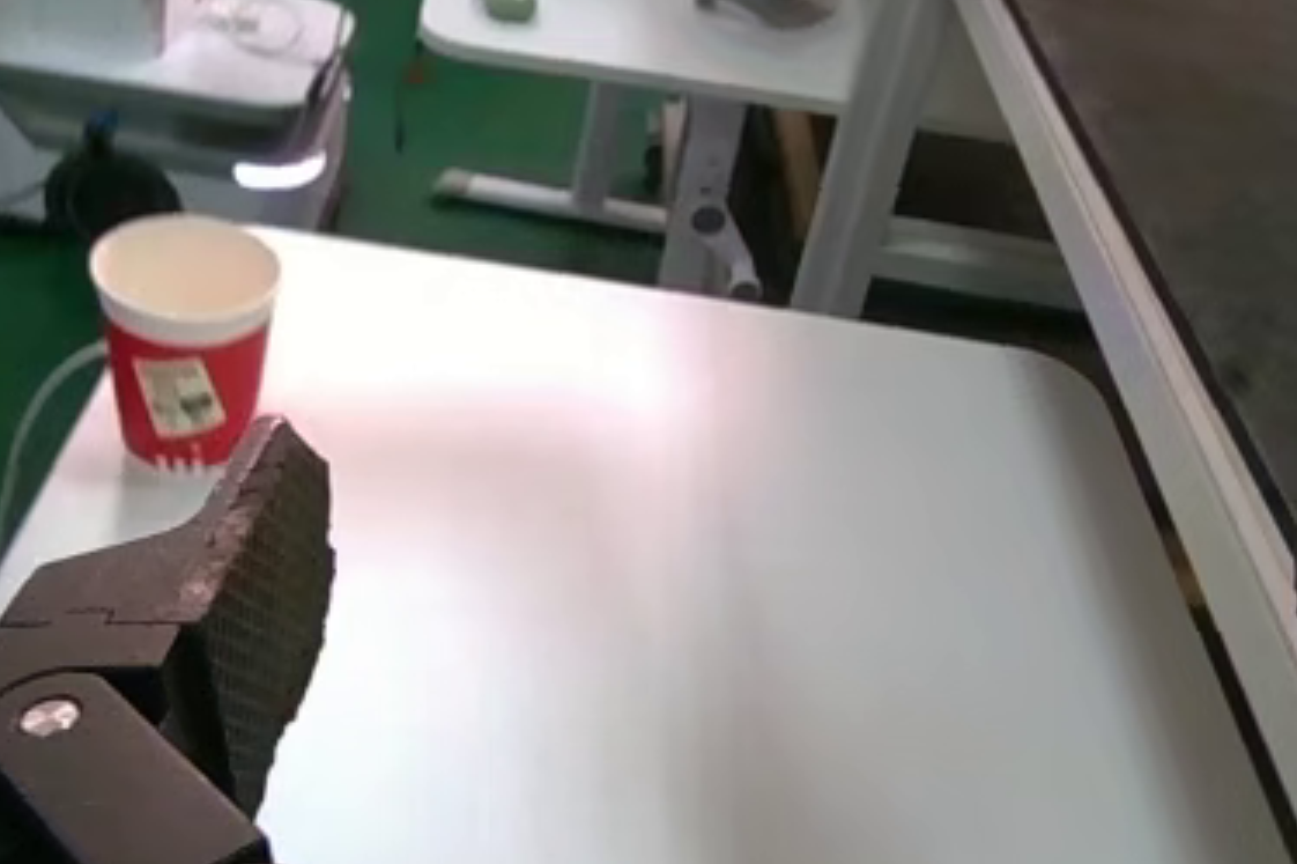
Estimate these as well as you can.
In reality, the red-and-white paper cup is 3 inches wide.
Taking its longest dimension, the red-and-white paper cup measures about 5 inches.
